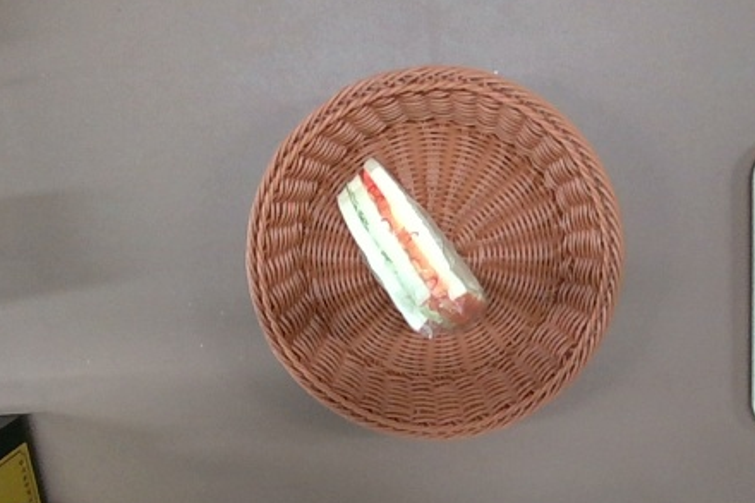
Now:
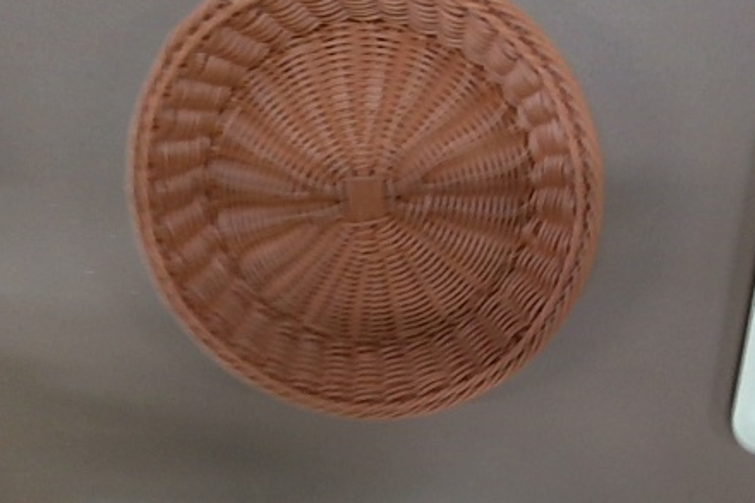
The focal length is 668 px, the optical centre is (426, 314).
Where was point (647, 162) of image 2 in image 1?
[651, 203]
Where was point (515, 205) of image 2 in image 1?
[551, 248]
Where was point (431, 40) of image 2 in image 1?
[472, 129]
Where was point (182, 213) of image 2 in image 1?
[286, 284]
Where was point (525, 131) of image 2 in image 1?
[552, 189]
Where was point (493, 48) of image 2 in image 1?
[523, 130]
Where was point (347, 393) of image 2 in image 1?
[432, 419]
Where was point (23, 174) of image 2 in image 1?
[148, 270]
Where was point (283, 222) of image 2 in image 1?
[365, 284]
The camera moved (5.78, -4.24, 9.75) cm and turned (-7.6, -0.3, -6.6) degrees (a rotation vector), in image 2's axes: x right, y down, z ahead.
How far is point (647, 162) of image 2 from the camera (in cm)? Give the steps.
Same point in image 1: (651, 203)
Lens distortion: small
Corrected for the turn = (651, 203) rotated by (7.6, 0.3, 6.6) degrees = (678, 137)
Shift in x = 678 - 647 = 31 px
Pixels from centre = 678 - 426 = 252 px
Depth = (focal length * move right - pixels from centre * move ahead) / shift = (668 * 5.78 - 252 * 9.75) / 31 = (3861.04 - 2457) / 31 = 1404.04 / 31 = 45.3 cm
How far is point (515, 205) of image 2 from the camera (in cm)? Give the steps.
Same point in image 1: (551, 248)
Lens distortion: small
Corrected for the turn = (551, 248) rotated by (7.6, 0.3, 6.6) degrees = (569, 172)
Shift in x = 569 - 515 = 54 px
Pixels from centre = 569 - 426 = 143 px
Depth = (focal length * move right - pixels from centre * move ahead) / shift = (668 * 5.78 - 143 * 9.75) / 54 = (3861.04 - 1394.25) / 54 = 2466.79 / 54 = 45.7 cm
